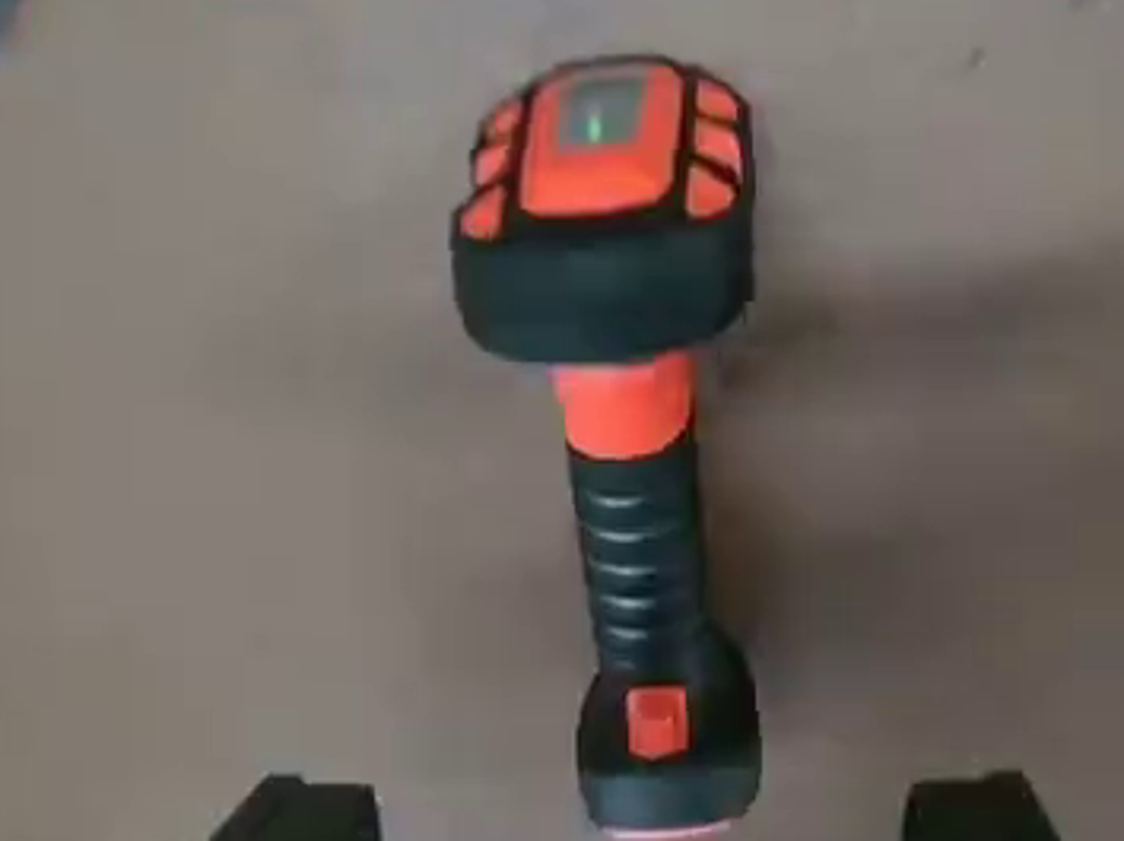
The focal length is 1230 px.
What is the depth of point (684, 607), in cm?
30.1
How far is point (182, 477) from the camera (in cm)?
36.8
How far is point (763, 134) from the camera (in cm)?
34.3
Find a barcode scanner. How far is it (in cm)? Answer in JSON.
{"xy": [639, 480], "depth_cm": 28.7}
